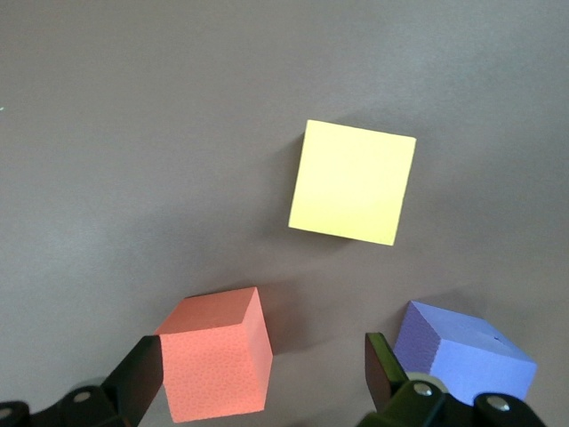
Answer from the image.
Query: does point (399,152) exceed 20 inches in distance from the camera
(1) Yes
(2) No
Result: 2
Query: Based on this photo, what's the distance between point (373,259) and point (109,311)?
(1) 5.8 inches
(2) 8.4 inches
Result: 2
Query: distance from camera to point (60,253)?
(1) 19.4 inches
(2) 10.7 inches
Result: 2
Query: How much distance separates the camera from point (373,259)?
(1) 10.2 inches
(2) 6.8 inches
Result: 1
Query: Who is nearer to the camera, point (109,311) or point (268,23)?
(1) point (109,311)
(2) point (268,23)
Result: 2
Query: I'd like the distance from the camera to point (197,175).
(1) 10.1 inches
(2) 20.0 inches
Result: 1
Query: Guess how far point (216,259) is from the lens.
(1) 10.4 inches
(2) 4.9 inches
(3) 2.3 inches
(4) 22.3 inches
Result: 1
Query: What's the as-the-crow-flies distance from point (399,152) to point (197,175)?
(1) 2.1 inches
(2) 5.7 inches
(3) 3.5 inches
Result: 2
